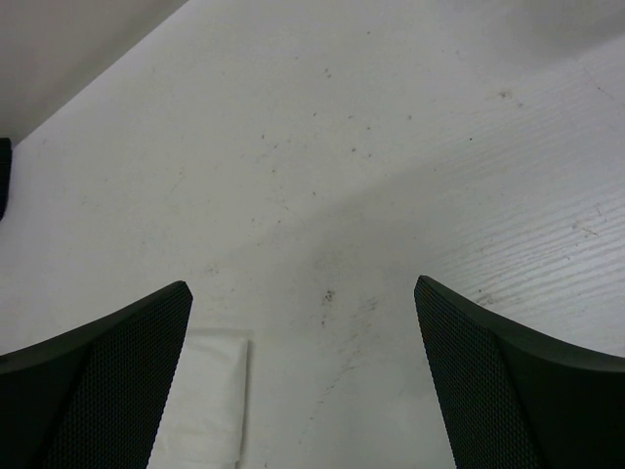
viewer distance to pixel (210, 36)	17 inches.
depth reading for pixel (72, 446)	3 inches.
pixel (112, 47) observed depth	21 inches.
